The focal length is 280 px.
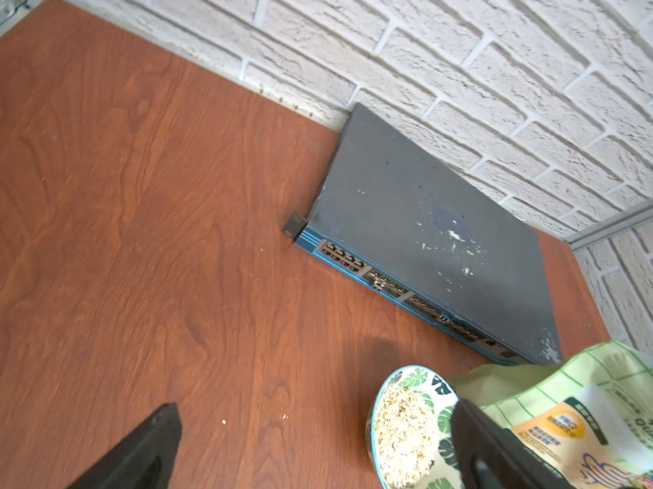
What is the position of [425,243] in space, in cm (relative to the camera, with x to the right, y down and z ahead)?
(14.0, -0.1, 40.6)

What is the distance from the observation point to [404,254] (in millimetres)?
375

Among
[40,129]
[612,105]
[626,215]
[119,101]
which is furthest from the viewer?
[626,215]

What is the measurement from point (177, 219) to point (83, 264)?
0.293 ft

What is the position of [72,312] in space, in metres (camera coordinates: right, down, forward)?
(-0.212, 0.053, 0.228)

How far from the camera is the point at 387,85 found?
475mm

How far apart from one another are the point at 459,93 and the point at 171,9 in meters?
0.45

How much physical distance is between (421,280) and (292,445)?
9.05 inches

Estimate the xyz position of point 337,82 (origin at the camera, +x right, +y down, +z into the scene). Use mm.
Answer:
(18, -249, 471)

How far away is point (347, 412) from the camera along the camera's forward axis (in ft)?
0.96

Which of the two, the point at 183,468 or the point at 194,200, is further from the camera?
the point at 194,200

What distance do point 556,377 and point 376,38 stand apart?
1.445 ft

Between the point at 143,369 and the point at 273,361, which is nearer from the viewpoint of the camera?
the point at 143,369

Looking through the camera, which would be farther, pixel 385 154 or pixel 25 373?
pixel 385 154

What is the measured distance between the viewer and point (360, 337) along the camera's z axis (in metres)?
0.34

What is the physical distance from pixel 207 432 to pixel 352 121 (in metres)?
0.43

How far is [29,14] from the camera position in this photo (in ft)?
1.10

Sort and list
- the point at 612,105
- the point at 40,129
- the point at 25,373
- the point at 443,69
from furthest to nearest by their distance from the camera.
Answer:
the point at 612,105, the point at 443,69, the point at 40,129, the point at 25,373

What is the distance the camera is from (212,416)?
240 millimetres

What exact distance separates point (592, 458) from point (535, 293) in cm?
28.8

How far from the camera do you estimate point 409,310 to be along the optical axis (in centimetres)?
38.9

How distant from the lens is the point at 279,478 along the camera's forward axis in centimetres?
24.3

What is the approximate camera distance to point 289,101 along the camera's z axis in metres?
0.48
